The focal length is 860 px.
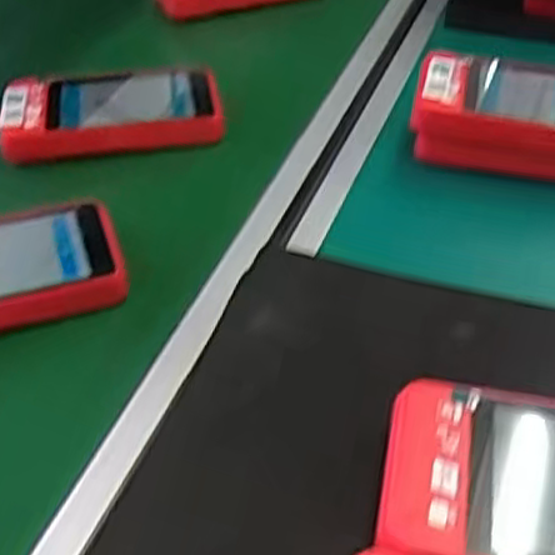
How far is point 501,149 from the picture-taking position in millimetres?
432

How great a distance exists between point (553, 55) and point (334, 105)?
155 millimetres

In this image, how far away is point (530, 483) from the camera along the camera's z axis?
0.888ft

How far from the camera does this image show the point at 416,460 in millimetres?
263

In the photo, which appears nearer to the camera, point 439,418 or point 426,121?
point 439,418

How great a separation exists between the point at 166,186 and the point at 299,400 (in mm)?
311

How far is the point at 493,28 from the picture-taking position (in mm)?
568

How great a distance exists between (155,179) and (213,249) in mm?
66

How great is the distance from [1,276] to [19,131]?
111 mm

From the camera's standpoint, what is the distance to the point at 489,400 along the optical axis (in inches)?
11.02

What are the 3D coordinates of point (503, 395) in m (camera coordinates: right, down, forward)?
(0.074, 0.038, 0.280)

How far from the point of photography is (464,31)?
57.5 cm

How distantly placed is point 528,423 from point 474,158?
199 millimetres

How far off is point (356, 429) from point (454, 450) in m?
0.04

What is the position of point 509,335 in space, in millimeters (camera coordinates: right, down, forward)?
(88, 22, 326)

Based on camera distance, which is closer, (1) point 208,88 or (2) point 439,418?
(2) point 439,418

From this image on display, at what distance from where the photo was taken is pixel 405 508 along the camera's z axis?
0.25m

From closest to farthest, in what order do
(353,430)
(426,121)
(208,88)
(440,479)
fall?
(440,479), (353,430), (426,121), (208,88)

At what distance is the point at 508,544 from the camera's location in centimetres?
26.3

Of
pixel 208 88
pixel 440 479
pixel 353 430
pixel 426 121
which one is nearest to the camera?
pixel 440 479

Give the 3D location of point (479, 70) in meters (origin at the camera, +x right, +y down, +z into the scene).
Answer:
(0.111, -0.114, 0.463)

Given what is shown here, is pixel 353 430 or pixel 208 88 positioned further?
pixel 208 88

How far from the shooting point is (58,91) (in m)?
0.49
